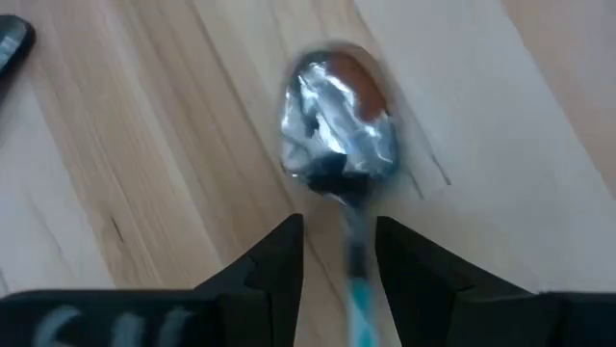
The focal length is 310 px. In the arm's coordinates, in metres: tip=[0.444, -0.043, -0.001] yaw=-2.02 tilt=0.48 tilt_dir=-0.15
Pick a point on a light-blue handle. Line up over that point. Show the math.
Light-blue handle: pixel (361, 313)
Spot straight below the gripper: (341, 228)
Offset right in the image ≈ 0.006 m
Offset up in the image ≈ -0.028 m
Image right, in the arm's axes = (cos(yaw), sin(yaw)) = (cos(-2.02), sin(-2.02)) = (-0.434, -0.901)
Image up, in the arm's axes = (-sin(yaw), cos(yaw)) = (0.901, -0.434)
Move = offset right × image right + offset up × image up = 0.006 × (-0.434, -0.901) + (-0.028) × (0.901, -0.434) = (-0.028, 0.007) m
Goal = tip + move = (0.444, -0.043) + (-0.028, 0.007) = (0.416, -0.036) m
Distance to move = √((-0.028)² + 0.007²) = 0.029 m
Already lined up (within 0.02 m)? 0.029 ≥ 0.02, so no
